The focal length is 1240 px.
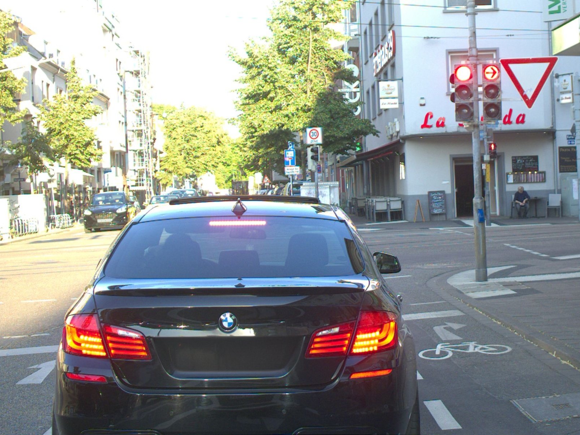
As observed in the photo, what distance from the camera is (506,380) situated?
9479 millimetres

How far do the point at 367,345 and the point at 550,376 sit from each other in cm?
418

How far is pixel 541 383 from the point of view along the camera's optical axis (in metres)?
9.16

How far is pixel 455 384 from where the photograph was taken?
9.55m

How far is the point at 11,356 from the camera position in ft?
38.8

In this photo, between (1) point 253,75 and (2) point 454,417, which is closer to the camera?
(2) point 454,417

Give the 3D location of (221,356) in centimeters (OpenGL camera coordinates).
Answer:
(-31, -63, -570)

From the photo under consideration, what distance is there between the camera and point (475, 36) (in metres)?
46.6

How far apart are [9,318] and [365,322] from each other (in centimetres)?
1020

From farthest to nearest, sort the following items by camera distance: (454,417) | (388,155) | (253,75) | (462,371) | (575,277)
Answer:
(388,155), (253,75), (575,277), (462,371), (454,417)

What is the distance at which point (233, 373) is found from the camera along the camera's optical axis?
5.59 metres

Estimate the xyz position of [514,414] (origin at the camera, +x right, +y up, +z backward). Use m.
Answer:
(1.49, -1.29, -8.20)

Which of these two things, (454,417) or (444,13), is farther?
(444,13)

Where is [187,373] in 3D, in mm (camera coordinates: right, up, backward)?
(-460, -697, -5584)

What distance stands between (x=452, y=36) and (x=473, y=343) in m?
36.1

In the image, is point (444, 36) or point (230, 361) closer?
point (230, 361)

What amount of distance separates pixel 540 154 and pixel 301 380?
4224cm

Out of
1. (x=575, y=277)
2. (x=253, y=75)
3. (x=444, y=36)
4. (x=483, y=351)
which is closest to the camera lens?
(x=483, y=351)

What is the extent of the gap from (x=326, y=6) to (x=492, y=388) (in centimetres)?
4196

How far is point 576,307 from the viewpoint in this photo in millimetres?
13708

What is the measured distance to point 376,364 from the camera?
223 inches

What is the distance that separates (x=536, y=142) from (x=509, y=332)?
116 ft

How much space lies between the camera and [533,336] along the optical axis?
38.0ft
